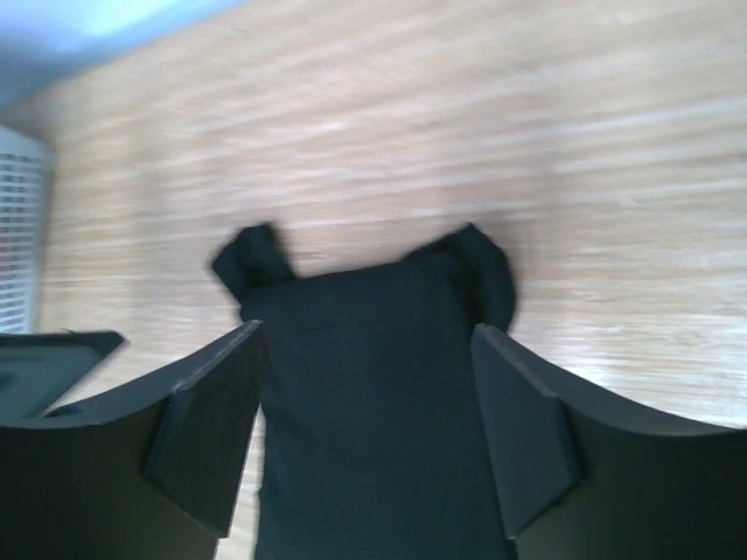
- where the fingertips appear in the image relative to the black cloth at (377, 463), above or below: above
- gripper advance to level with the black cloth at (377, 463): 8 mm
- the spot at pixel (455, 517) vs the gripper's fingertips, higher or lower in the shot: lower
